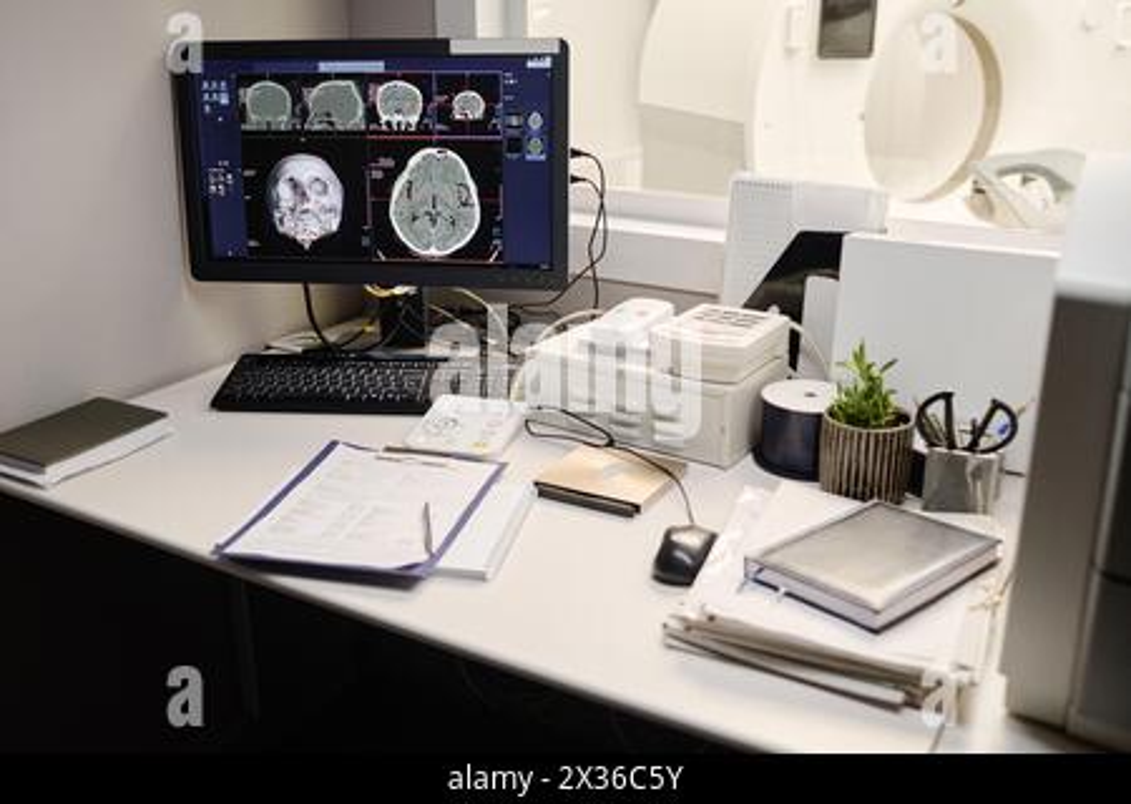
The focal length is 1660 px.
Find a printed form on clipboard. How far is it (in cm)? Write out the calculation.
Position in the image: (365, 513)
Edges: (217, 546), (501, 473)
Apparent size = sqrt((501 - 217)^2 + (546 - 473)^2) = 293 px
True size ≈ 32.6 cm
Distance from the camera = focal length * true size / apparent size = 1660 * 32.6 / 293 = 184.7 cm
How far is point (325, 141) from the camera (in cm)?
219.7
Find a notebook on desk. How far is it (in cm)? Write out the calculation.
Position in the image: (875, 564)
Edges: (747, 574), (999, 554)
Apparent size = sqrt((999 - 747)^2 + (574 - 554)^2) = 253 px
True size ≈ 25.4 cm
Distance from the camera = focal length * true size / apparent size = 1660 * 25.4 / 253 = 166.7 cm
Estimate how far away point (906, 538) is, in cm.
171.8
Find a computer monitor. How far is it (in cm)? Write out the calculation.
Position in the image: (378, 162)
Edges: (182, 162), (564, 167)
Apparent size = sqrt((564 - 182)^2 + (167 - 162)^2) = 382 px
True size ≈ 50.4 cm
Distance from the camera = focal length * true size / apparent size = 1660 * 50.4 / 382 = 219.0 cm
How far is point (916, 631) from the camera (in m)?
1.608
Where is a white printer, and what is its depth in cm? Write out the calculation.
Position in the image: (664, 378)
Edges: (524, 378), (785, 375)
Apparent size = sqrt((785 - 524)^2 + (378 - 375)^2) = 261 px
True size ≈ 31.8 cm
Distance from the camera = focal length * true size / apparent size = 1660 * 31.8 / 261 = 202.3 cm
